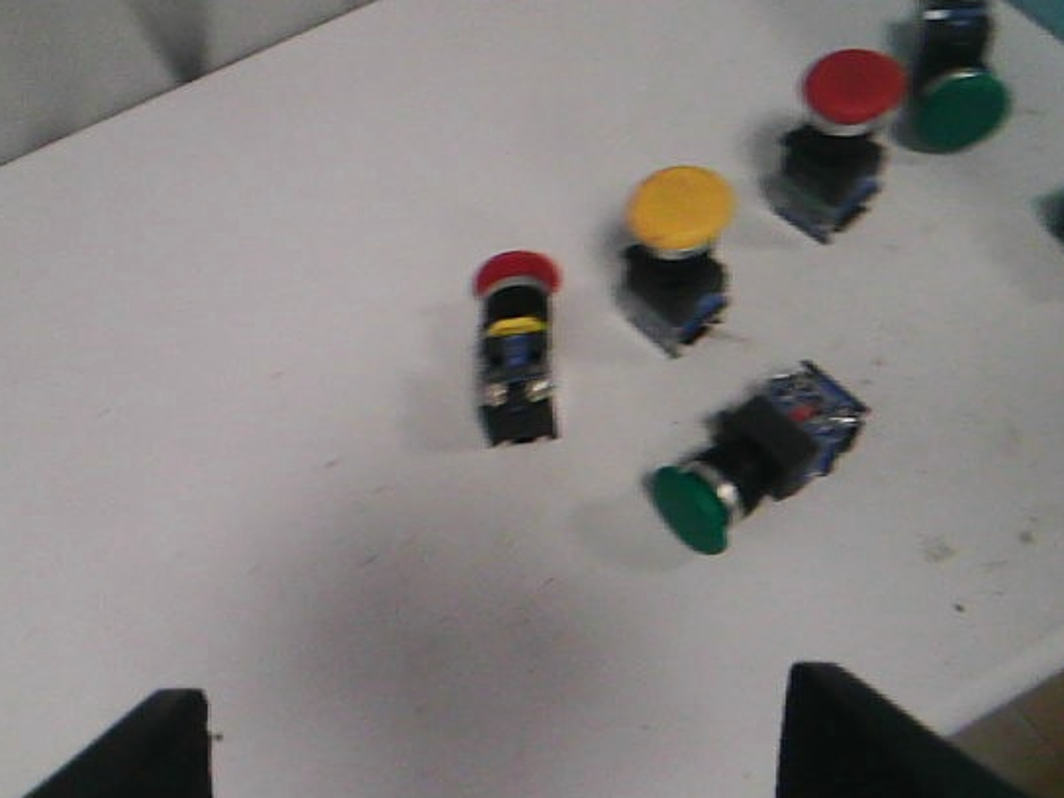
<question>Could a parallel gripper set to 2 cm close around the yellow button at pixel (680, 208)? Reply YES or NO.</question>
<answer>NO</answer>
<question>Estimate the true distance between the red button at pixel (855, 87) and the yellow button at pixel (680, 208).</question>
<answer>9.2 cm</answer>
